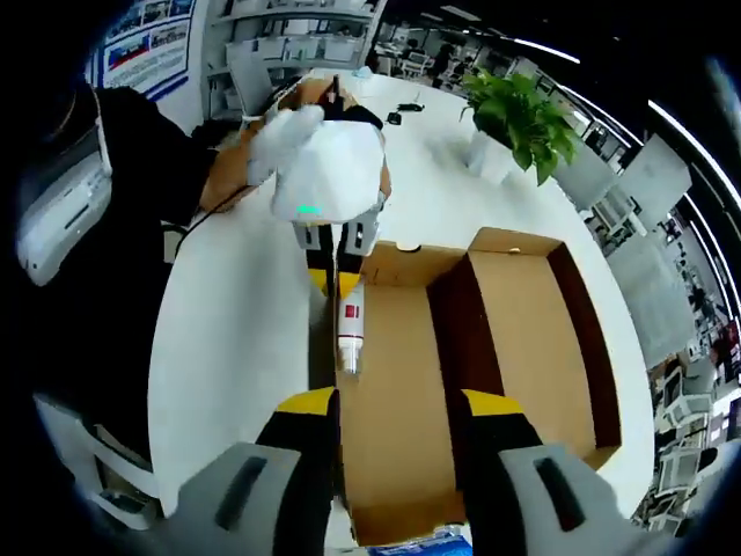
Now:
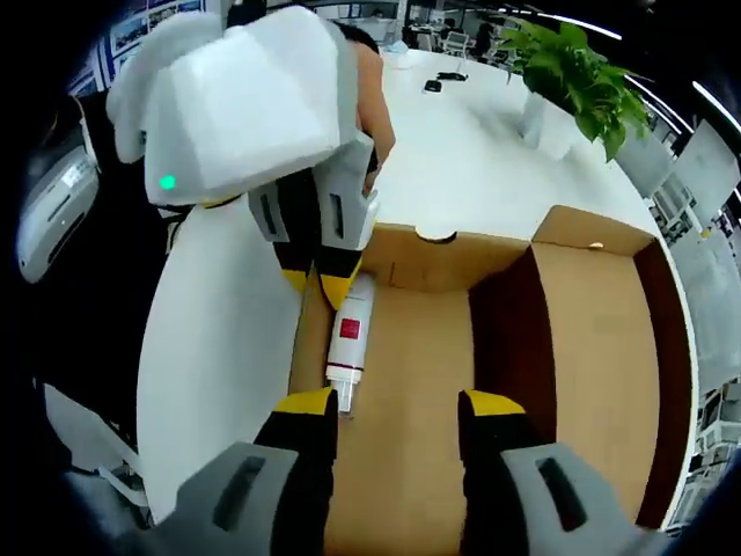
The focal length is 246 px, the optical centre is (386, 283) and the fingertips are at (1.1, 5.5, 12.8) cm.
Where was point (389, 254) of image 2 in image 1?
[375, 261]
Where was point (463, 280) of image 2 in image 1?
[423, 280]
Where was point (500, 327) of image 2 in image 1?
[451, 312]
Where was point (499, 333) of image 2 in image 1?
[451, 316]
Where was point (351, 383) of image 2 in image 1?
[356, 349]
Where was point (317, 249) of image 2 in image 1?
[338, 251]
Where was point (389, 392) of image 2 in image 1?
[380, 360]
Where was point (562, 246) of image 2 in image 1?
[489, 252]
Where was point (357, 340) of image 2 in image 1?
[357, 319]
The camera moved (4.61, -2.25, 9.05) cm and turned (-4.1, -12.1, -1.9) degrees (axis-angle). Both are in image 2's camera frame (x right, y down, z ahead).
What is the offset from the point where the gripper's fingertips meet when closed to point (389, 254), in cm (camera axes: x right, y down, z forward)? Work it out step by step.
Same point in image 1: (375, 261)
Lens distortion: small
With the camera's turn undone = (375, 261) rotated by (4.1, 12.1, 1.9) degrees = (429, 243)
Parallax in x = 429 − 389 = 40 px
Pixels from centre = 429 − 386 = 43 px
Depth = (focal length × move right − pixels from centre × move ahead) ÷ parallax = (246 × 4.61 − 43 × 9.05) ÷ 40 = (1134.06 − 389.15) ÷ 40 = 744.91 ÷ 40 = 18.6 cm
Right of the camera = (x − centre x) × depth ÷ focal length = (389 − 386) × 18.6 ÷ 246 = 0.2 cm
Down from the camera = (y − centre y) × depth ÷ focal length = (254 − 283) × 18.6 ÷ 246 = -2.2 cm
From the fingertips = (right, down, depth) − fingertips = (0.2, -2.2, 18.6) − (1.1, 5.5, 12.8) = (-0.9, -7.7, 5.8) cm
Would the fingertips close on that exact spot? no
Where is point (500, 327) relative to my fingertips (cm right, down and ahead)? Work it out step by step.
Same point in image 1: (451, 312)
Lens distortion: too large to triangulate
Depth by eye ≈ 19.9 cm
Right of the camera ≈ 10.2 cm
Down from the camera ≈ 3.9 cm
From the fingertips = (right, down, depth) − fingertips = (10.2, 3.9, 19.9) − (1.1, 5.5, 12.8) = (9.1, -1.6, 7.1) cm
Would the fingertips close on that exact spot? no
